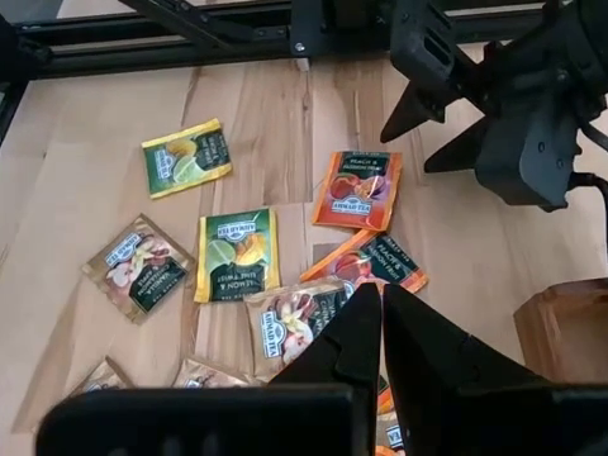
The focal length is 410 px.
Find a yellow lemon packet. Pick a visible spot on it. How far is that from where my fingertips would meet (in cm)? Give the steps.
Where the fingertips would meet: pixel (386, 297), depth ~ 10.9 cm
Yellow lemon packet: pixel (240, 272), depth ~ 32.3 cm
Ahead = object depth - fingertip depth = 32.3 - 10.9 = 21.4 cm
Right of the fingertips ~ -9.5 cm
Down from the fingertips ~ 1.7 cm
Total distance = sqrt(ahead**2 + right**2 + down**2) = sqrt(21.4**2 + (-9.5)**2 + 1.7**2) = 23.5 cm
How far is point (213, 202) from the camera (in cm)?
35.8
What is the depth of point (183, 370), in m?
0.292
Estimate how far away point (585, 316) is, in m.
0.287
